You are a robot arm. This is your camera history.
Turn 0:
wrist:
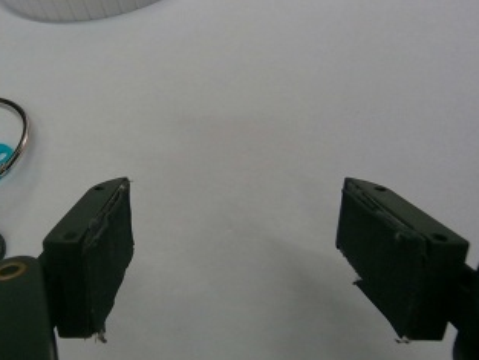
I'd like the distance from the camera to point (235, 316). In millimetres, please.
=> The camera sees point (235, 316) at a depth of 119mm.
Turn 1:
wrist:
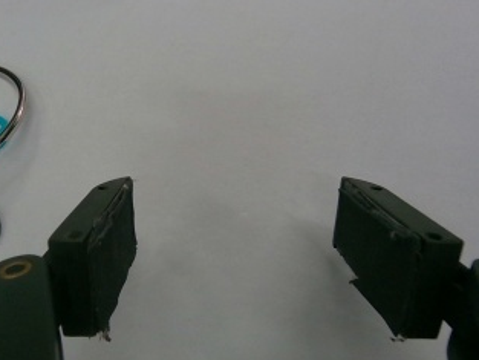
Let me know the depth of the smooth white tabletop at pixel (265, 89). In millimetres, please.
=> The distance between the camera and the smooth white tabletop at pixel (265, 89) comes out to 152mm.
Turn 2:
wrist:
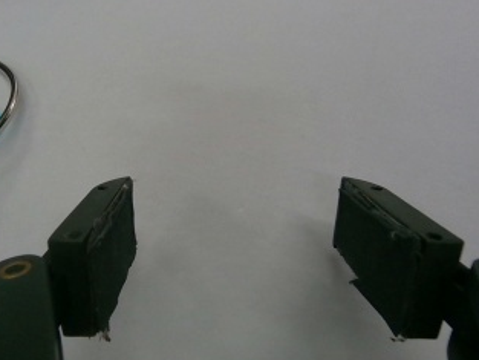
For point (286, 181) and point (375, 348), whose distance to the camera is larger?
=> Looking at point (286, 181) and point (375, 348), the one further back is point (286, 181).
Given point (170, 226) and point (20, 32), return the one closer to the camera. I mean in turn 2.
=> The nearer to the camera, of point (170, 226) and point (20, 32), is point (170, 226).
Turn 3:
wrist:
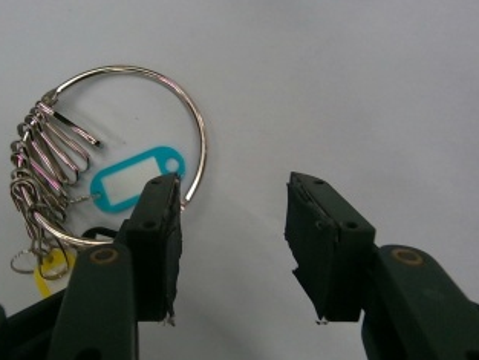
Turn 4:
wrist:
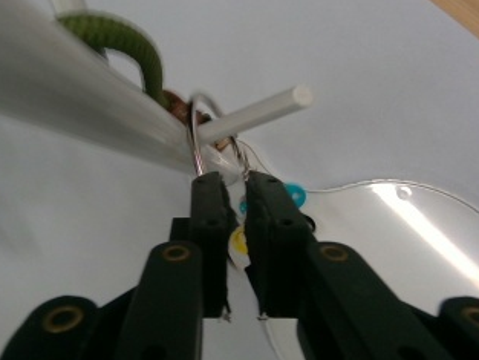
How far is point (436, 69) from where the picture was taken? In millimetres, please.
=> Point (436, 69) has a depth from the camera of 250mm.
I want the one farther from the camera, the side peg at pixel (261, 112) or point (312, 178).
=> As for the side peg at pixel (261, 112) and point (312, 178), the farther away is point (312, 178).
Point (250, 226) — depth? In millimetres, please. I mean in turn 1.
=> Relative to the camera, point (250, 226) sits at a depth of 122mm.
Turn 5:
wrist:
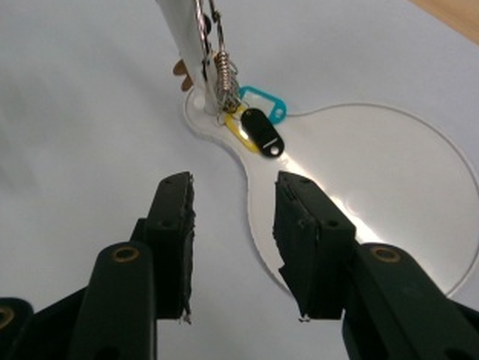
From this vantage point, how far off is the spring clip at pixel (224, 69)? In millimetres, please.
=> The camera is separated from the spring clip at pixel (224, 69) by 245mm.
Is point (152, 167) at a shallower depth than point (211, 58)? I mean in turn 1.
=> yes
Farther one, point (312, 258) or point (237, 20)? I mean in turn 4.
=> Between point (312, 258) and point (237, 20), the object deeper in the scene is point (237, 20).
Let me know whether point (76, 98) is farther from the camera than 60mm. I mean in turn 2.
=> yes
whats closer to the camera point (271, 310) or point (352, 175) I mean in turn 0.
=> Between point (271, 310) and point (352, 175), the one closer to the camera is point (271, 310).
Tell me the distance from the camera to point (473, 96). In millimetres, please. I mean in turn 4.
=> The camera sees point (473, 96) at a depth of 245mm.
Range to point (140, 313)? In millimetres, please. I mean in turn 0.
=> By my estimate, point (140, 313) is 118mm from the camera.
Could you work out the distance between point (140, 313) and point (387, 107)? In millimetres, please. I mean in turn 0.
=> Point (140, 313) and point (387, 107) sit about 145mm from each other.
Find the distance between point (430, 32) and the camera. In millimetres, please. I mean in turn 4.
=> From the lens, point (430, 32) is about 252mm away.
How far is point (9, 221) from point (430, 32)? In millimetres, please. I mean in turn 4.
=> The distance separating point (9, 221) and point (430, 32) is roughly 388mm.
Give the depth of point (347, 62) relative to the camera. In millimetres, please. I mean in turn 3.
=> Relative to the camera, point (347, 62) sits at a depth of 169mm.
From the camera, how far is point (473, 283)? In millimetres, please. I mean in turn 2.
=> Point (473, 283) appears at a camera distance of 65mm.
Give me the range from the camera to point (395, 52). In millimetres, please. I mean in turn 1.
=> From the lens, point (395, 52) is about 163mm away.
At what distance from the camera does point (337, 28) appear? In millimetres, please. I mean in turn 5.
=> Point (337, 28) has a depth from the camera of 314mm.
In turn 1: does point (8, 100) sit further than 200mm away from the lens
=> no
